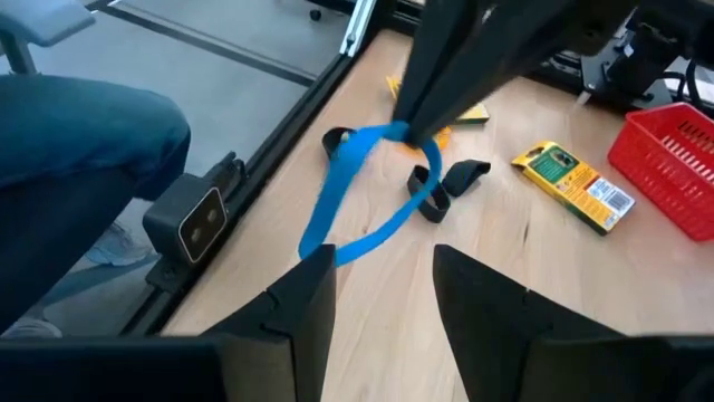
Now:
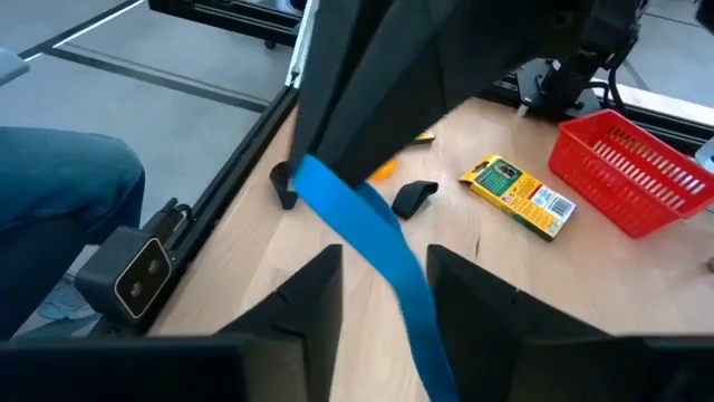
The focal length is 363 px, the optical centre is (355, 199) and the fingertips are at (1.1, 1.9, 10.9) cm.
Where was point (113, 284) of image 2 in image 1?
[177, 226]
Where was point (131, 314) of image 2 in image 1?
[189, 257]
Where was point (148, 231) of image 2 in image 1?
[210, 180]
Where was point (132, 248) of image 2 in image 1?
[195, 195]
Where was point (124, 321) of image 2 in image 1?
[183, 263]
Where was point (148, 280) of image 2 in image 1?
[206, 228]
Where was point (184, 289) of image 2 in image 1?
[236, 241]
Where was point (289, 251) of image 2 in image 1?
[339, 217]
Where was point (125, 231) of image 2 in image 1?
[189, 178]
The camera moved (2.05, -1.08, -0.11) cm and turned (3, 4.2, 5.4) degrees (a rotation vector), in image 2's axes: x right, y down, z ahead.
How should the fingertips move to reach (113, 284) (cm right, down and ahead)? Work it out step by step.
Same point in image 1: (177, 226)
Lens distortion: small
With the camera's turn undone = (177, 226) rotated by (-3, -4.2, -5.4) degrees = (146, 265)
Parallax in x = 146 - 113 = 33 px
Pixels from centre = 146 - 355 = -209 px
Depth = (focal length * move right - pixels from centre * move ahead) / parallax = (363 * 2.05 - (-209) * (-0.11)) / 33 = (744.15 - 22.99) / 33 = 721.16 / 33 = 21.9 cm
Right of the camera ~ -14.8 cm
Down from the camera ~ 5.1 cm
From the fingertips = (right, down, depth) - fingertips = (-14.8, 5.1, 21.9) - (1.1, 1.9, 10.9) = (-15.9, 3.2, 11.0) cm
Would the fingertips close on that exact spot? no
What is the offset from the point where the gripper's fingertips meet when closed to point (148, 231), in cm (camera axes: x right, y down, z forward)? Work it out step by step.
Same point in image 1: (210, 180)
Lens distortion: small
With the camera's turn undone = (210, 180) rotated by (-3, -4.2, -5.4) degrees = (178, 214)
Parallax in x = 178 - 148 = 30 px
Pixels from centre = 178 - 355 = -177 px
Depth = (focal length * move right - pixels from centre * move ahead) / parallax = (363 * 2.05 - (-177) * (-0.11)) / 30 = (744.15 - 19.47) / 30 = 724.68 / 30 = 24.2 cm
Right of the camera = (x - centre x) * depth / focal length = (148 - 355) * 24.2 / 363 = -13.8 cm
Down from the camera = (y - centre y) * depth / focal length = (231 - 199) * 24.2 / 363 = 2.1 cm
From the fingertips = (right, down, depth) - fingertips = (-13.8, 2.1, 24.2) - (1.1, 1.9, 10.9) = (-14.9, 0.2, 13.3) cm
Would the fingertips close on that exact spot? no
